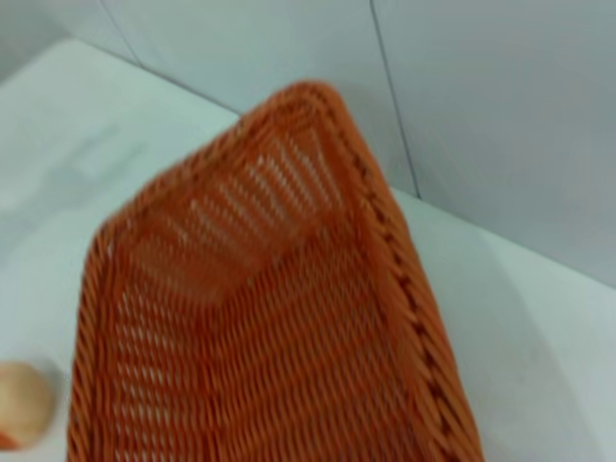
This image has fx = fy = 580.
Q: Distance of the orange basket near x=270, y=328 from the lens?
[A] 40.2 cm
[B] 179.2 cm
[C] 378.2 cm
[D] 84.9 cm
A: [A]
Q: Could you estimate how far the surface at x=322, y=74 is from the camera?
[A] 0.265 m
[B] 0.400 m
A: [B]
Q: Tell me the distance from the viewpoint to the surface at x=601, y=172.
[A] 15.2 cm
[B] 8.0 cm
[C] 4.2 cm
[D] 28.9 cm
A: [D]
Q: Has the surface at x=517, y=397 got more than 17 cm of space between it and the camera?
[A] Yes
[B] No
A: [A]
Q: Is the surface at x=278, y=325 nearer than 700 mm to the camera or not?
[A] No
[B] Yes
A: [B]
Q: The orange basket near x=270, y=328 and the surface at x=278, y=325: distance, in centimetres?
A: 0.6 cm
